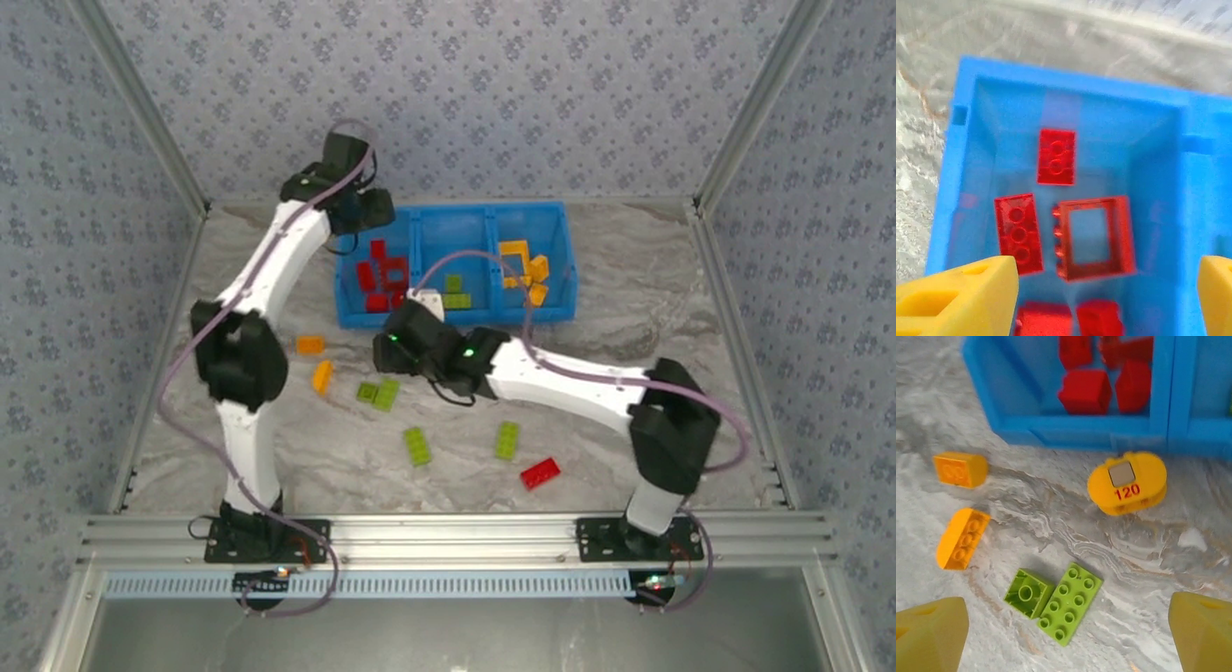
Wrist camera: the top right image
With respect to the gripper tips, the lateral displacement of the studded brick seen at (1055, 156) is 44mm to the left.
